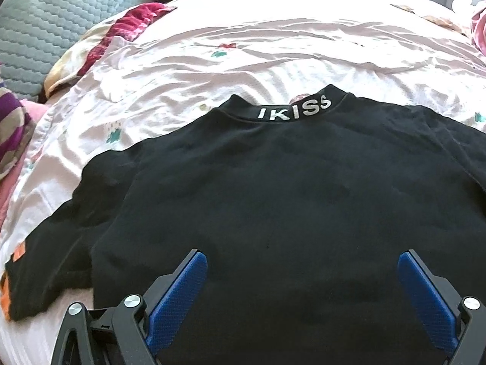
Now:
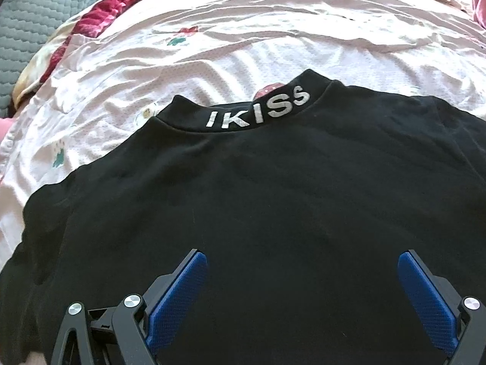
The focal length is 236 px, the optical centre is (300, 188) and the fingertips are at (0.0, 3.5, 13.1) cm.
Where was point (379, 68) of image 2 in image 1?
[382, 85]
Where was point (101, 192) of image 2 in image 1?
[169, 158]
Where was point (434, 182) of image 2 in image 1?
[419, 161]
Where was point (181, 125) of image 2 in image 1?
[239, 115]
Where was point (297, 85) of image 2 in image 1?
[323, 94]
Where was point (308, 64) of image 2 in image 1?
[329, 81]
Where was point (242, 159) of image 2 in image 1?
[286, 140]
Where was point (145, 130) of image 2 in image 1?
[209, 116]
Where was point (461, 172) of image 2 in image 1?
[441, 157]
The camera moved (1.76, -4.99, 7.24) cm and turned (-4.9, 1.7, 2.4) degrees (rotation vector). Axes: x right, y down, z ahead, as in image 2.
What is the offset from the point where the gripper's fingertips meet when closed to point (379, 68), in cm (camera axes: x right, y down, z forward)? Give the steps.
Match in image 1: (382, 85)
Lens distortion: large, but it has little effect on this depth
Without the rotation = (382, 85) rotated by (4.9, -1.7, -2.4) degrees = (373, 58)
Shift in y = 58 - 68 = -10 px
Pixels from centre = 58 - 188 = -130 px
Depth = (focal length * move down - pixels from centre * move ahead) / shift = (236 * (-4.99) - (-130) * 7.24) / (-10) = (-1177.64 - (-941.2)) / (-10) = -236.44 / (-10) = 23.6 cm
Right of the camera ~ 9.1 cm
Down from the camera ~ -13.9 cm
Offset = (right, down, depth) - fingertips = (9.1, -13.9, 23.6) - (0.0, 3.5, 13.1) = (9.1, -17.4, 10.5) cm
Would closing now pinch that exact spot? no
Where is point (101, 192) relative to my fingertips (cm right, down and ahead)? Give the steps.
Match in image 1: (169, 158)
Lens distortion: too large to triangulate
Depth ~ 14.4 cm
Right of the camera ~ -16.7 cm
Down from the camera ~ 0.4 cm
Offset = (right, down, depth) - fingertips = (-16.7, 0.4, 14.4) - (0.0, 3.5, 13.1) = (-16.7, -3.1, 1.3) cm
Would closing now pinch that exact spot? no
